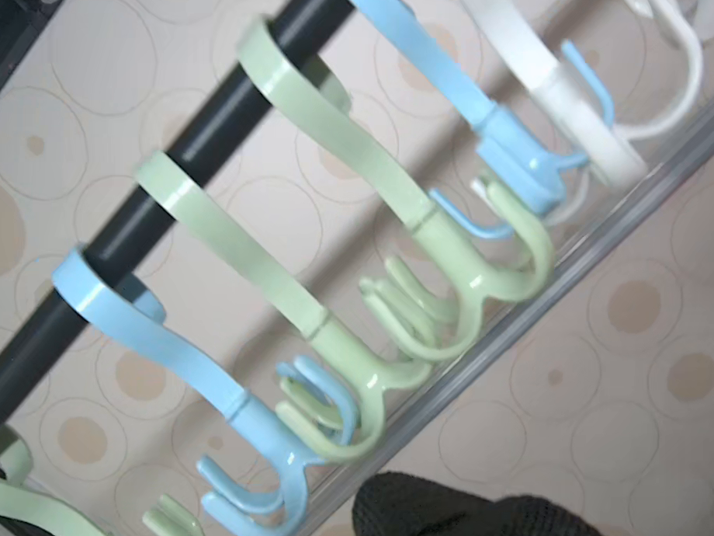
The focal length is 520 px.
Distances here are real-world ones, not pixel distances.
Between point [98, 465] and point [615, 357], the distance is 0.615 metres.
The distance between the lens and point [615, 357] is 0.576 metres.
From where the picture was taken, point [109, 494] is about 0.639 metres away.
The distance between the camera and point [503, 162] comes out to 0.167 metres.
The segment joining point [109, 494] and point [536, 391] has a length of 0.523 metres.
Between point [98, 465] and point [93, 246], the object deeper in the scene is point [98, 465].
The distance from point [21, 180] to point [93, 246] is 0.442 metres.
